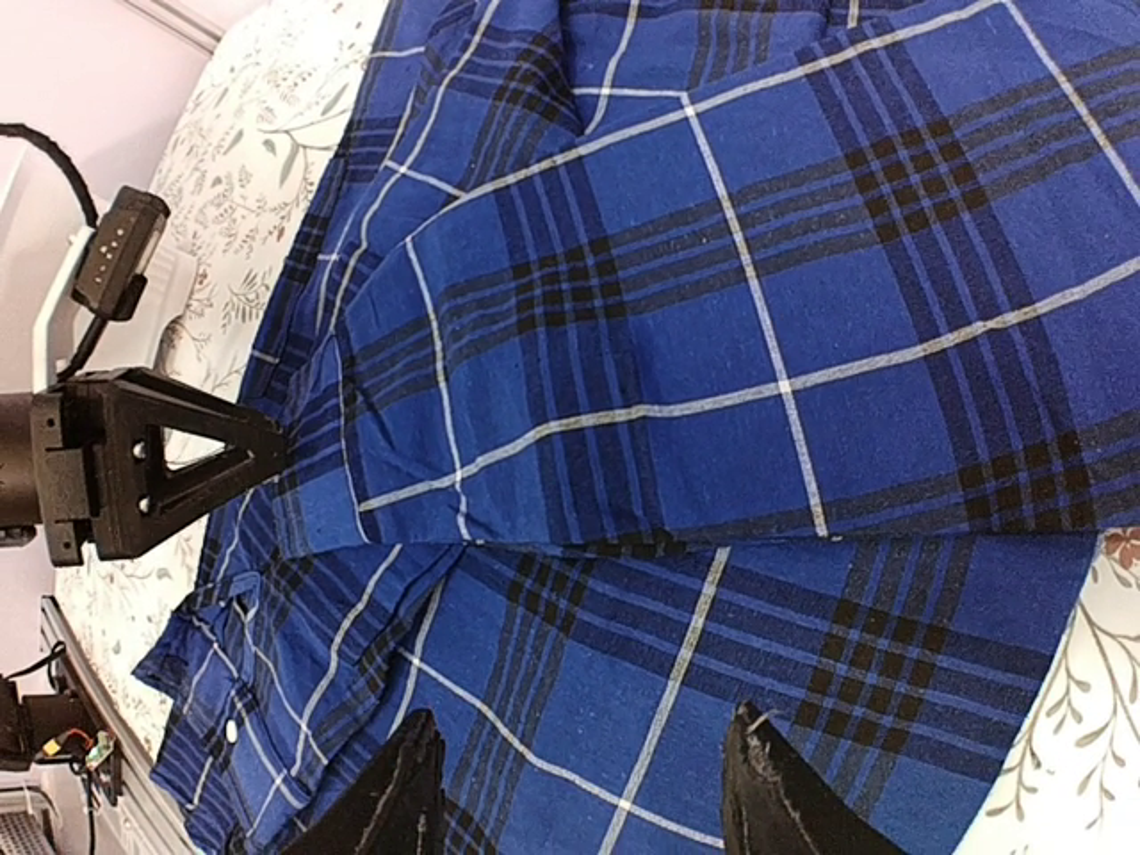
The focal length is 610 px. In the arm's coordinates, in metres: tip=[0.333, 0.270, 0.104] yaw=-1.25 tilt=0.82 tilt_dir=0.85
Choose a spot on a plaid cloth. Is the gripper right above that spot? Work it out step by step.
Plaid cloth: pixel (695, 369)
Going straight down, the gripper lands at: (715, 662)
Offset right in the image ≈ -0.001 m
Offset up in the image ≈ 0.088 m
Image right, in the arm's axes = (cos(yaw), sin(yaw)) = (cos(-1.25), sin(-1.25)) = (0.315, -0.949)
Image up, in the arm's axes = (-sin(yaw), cos(yaw)) = (0.949, 0.315)
Move = offset right · image right + offset up · image up = -0.001 · (0.315, -0.949) + 0.088 · (0.949, 0.315) = (0.083, 0.029) m
Target = tip + move = (0.333, 0.270) + (0.083, 0.029) = (0.416, 0.299) m
Length of the move = √(0.083² + 0.029²) = 0.088 m
Lined up (within 0.02 m)? 0.088 ≥ 0.02, so no
